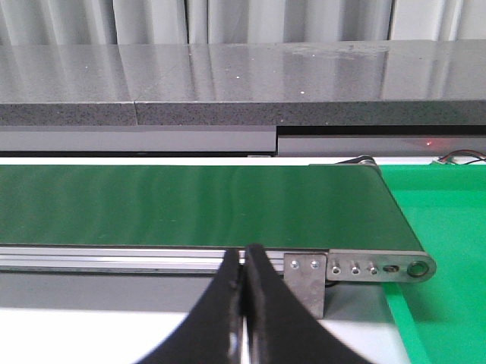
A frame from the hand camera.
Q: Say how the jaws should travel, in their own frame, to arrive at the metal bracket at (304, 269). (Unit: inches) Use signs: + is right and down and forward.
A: (+1.9, +4.2, +6.1)
